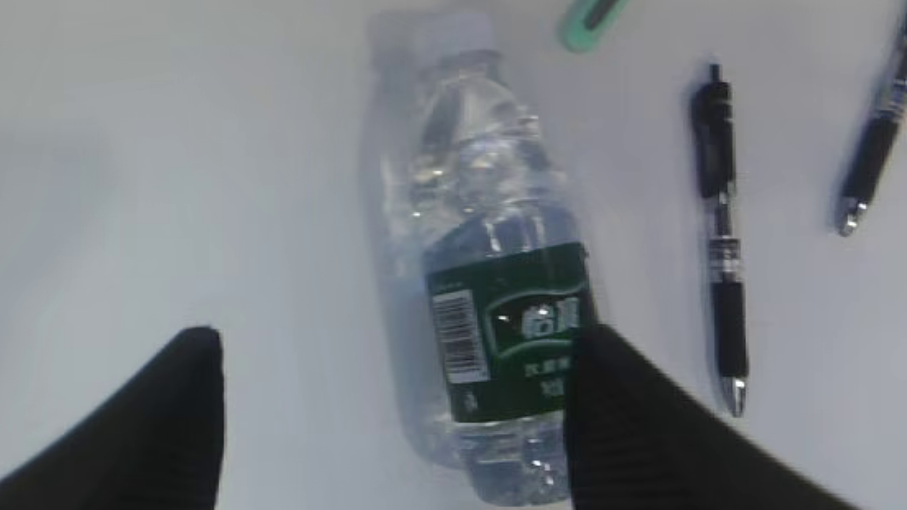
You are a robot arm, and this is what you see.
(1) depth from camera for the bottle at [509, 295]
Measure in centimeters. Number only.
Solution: 27.4
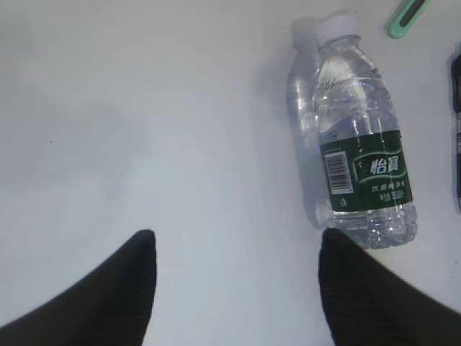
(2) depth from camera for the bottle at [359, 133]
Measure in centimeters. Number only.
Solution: 25.8
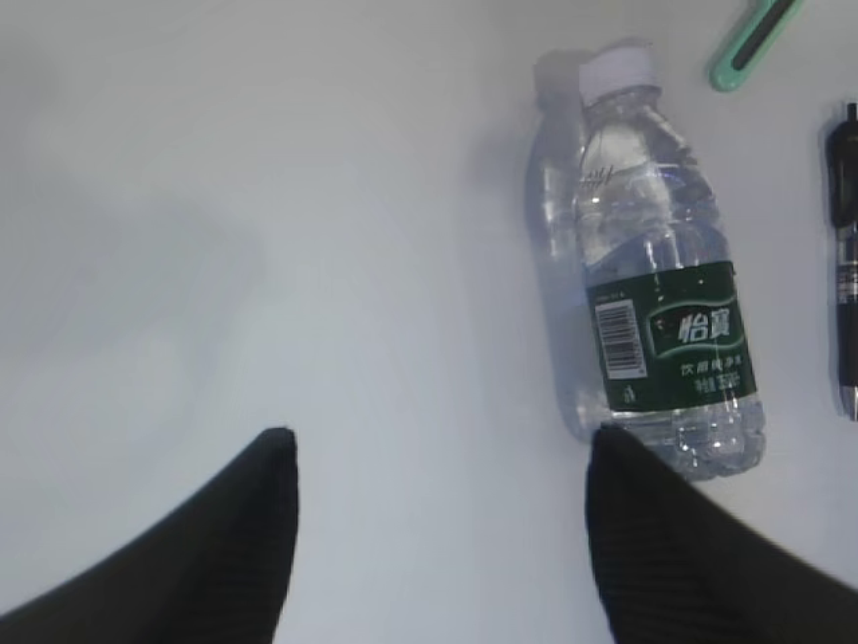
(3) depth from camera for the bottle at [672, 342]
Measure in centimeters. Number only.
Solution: 25.7
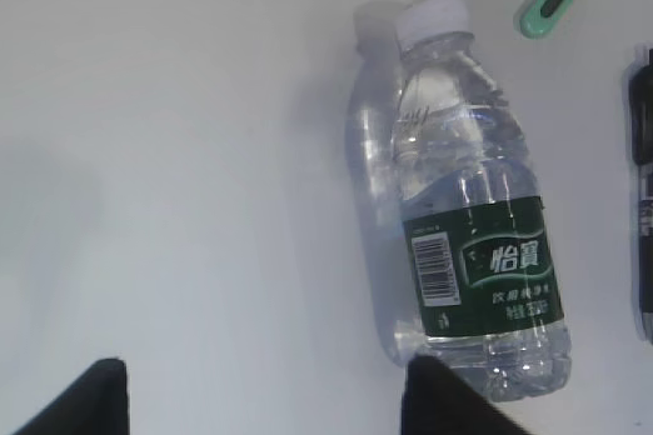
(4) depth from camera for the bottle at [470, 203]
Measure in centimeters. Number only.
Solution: 25.9
